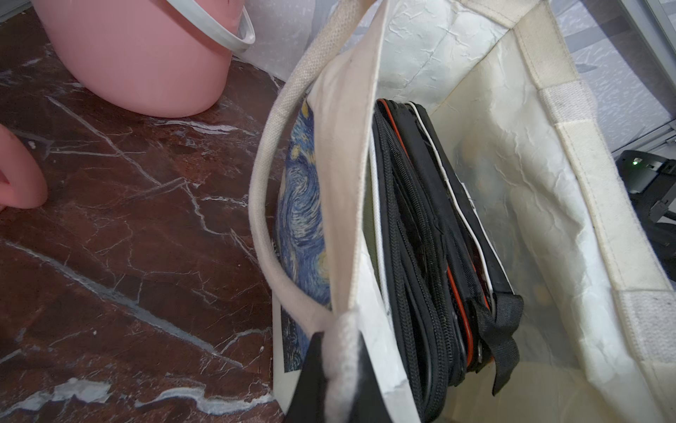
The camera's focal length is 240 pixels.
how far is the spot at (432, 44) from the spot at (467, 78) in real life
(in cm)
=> roughly 6.9 cm
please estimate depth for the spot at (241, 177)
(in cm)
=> roughly 31.7 cm
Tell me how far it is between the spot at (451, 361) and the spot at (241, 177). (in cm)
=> roughly 29.1 cm
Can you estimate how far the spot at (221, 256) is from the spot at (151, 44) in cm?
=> roughly 19.9 cm
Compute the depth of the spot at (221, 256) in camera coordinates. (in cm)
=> roughly 25.8 cm
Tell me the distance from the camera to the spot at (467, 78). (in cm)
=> roughly 27.0 cm
